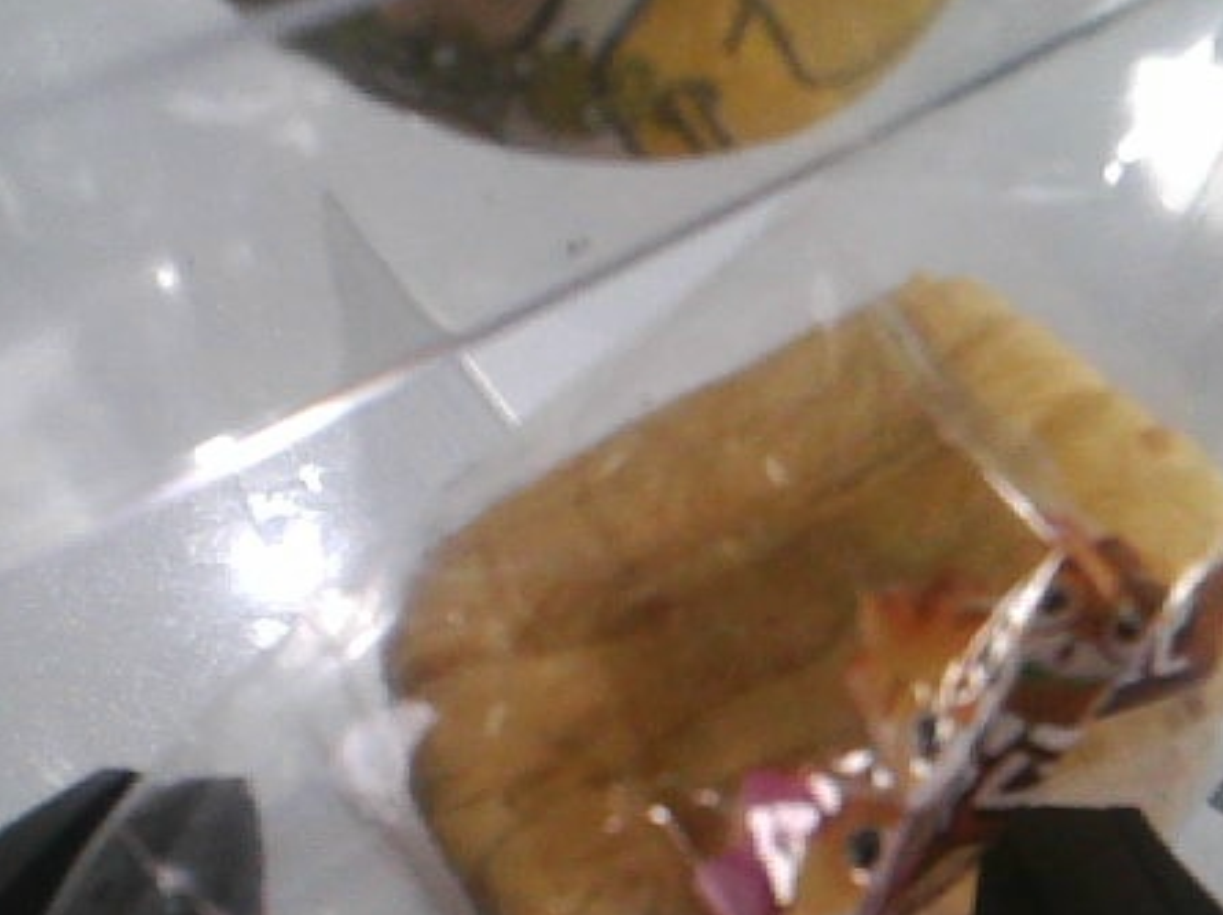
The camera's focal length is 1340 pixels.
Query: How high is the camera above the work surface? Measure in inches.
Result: 10.5 in
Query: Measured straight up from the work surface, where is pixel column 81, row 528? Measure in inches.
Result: 0.0 in
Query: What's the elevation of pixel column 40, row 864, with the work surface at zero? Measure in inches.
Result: 6.6 in
